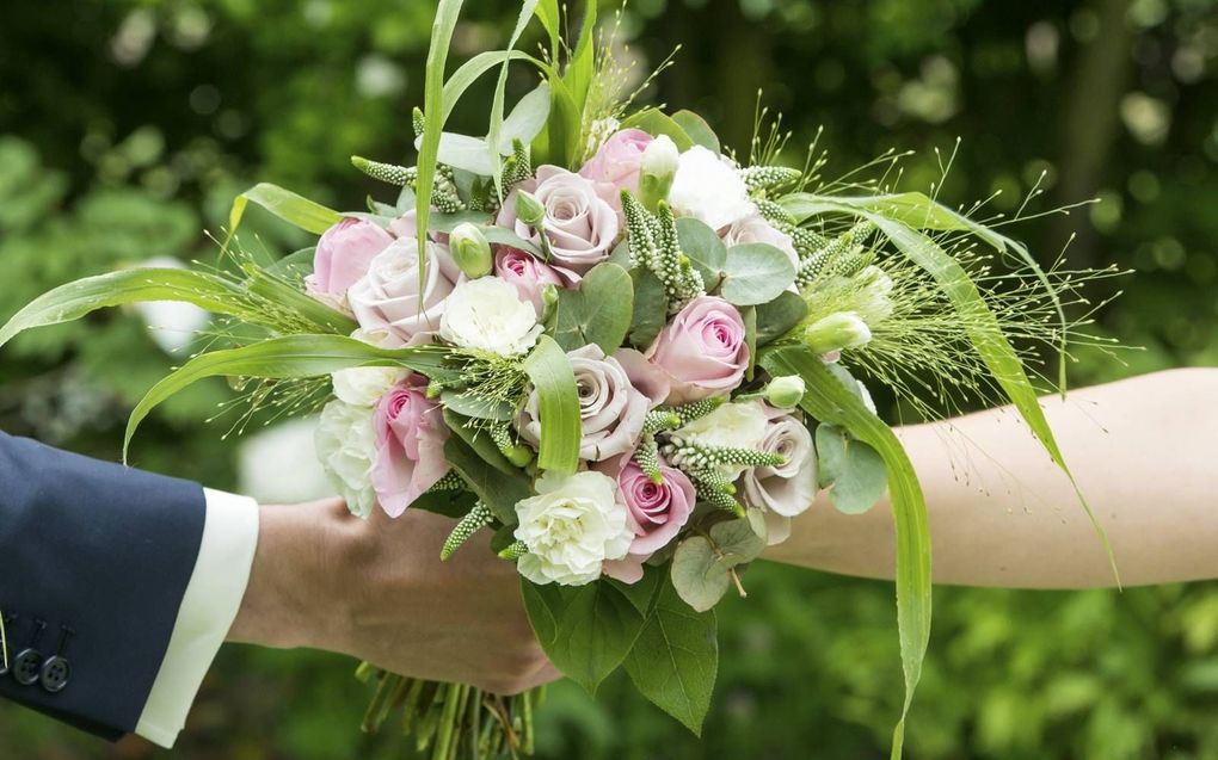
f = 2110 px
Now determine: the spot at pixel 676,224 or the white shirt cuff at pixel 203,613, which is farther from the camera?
white shirt cuff at pixel 203,613

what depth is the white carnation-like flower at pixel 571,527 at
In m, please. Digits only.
0.755

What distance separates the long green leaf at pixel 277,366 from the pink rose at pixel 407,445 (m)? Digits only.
0.055

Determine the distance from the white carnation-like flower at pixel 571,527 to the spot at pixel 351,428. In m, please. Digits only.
0.099

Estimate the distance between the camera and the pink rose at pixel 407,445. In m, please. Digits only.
0.768

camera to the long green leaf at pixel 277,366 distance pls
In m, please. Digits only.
0.753

